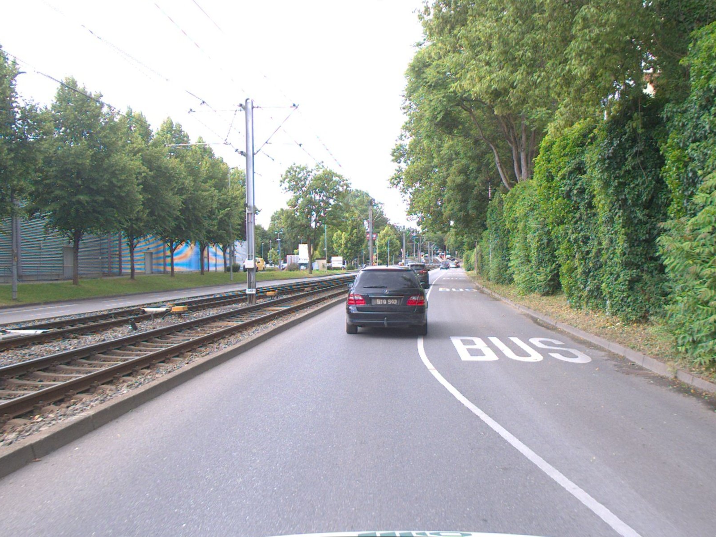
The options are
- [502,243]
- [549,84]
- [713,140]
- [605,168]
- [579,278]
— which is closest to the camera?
[713,140]

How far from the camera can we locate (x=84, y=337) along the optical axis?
15852 mm

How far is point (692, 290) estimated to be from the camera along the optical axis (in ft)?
30.1

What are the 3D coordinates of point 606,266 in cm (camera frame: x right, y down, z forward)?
(566, -3, 1635)

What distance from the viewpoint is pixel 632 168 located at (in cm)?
1490

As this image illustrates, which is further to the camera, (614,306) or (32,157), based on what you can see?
(32,157)

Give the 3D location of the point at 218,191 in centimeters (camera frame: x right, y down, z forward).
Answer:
(-1435, -754, 7470)

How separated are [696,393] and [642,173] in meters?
7.24

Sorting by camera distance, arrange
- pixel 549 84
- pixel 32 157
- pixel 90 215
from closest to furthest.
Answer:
pixel 549 84 → pixel 32 157 → pixel 90 215

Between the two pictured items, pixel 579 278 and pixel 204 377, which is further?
pixel 579 278

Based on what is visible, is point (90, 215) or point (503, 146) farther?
point (90, 215)

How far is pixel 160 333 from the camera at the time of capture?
15.5m

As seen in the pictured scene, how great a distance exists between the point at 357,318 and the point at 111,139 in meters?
36.3

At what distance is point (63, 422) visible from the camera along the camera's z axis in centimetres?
636

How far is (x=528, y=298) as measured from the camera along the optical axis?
27.2 meters

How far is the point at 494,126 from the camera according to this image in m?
38.4

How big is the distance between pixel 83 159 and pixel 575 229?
33.9 m

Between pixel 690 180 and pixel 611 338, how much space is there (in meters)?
4.40

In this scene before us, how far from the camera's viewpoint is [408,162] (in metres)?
68.8

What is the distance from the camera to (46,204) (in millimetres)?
45119

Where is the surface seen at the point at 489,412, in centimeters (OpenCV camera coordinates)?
(136, 142, 744)

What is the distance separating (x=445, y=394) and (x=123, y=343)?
7.32 meters

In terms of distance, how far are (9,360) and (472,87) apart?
8.80 meters
